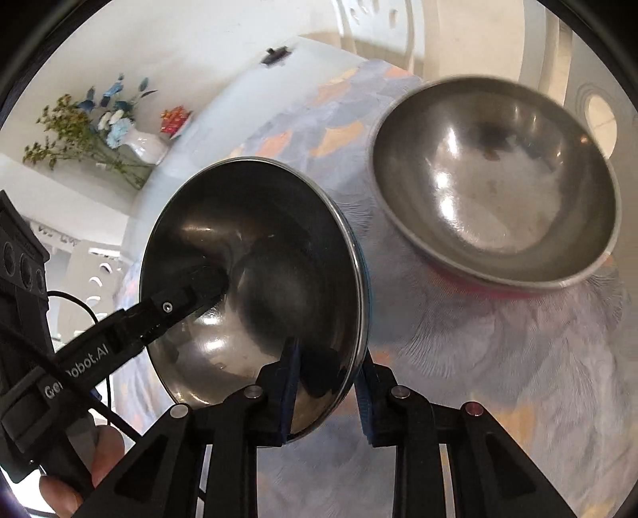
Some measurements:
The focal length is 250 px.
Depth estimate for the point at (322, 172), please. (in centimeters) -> 20 centimeters
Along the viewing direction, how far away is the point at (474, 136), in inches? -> 4 inches
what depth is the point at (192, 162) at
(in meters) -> 0.40 meters
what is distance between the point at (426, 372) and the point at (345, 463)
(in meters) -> 0.08 meters
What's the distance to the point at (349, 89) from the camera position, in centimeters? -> 22 centimeters
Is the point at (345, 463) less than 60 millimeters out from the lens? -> nope
